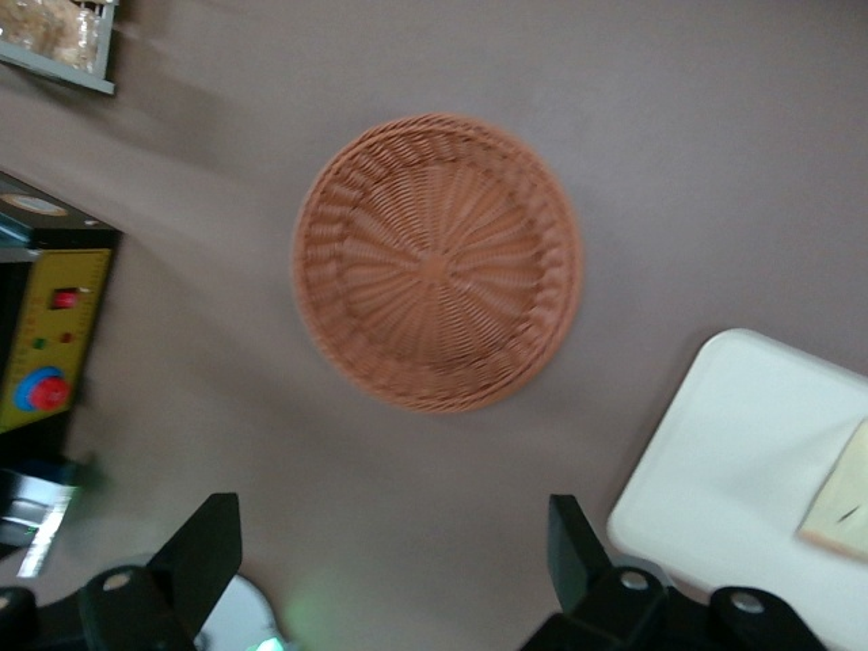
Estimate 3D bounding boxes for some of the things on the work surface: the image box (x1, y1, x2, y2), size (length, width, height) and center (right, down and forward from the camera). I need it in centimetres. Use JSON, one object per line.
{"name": "brown wicker basket", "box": [293, 114, 582, 412], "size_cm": [28.3, 28.1, 5.9], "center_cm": [0.2, -5.9, 54.5]}

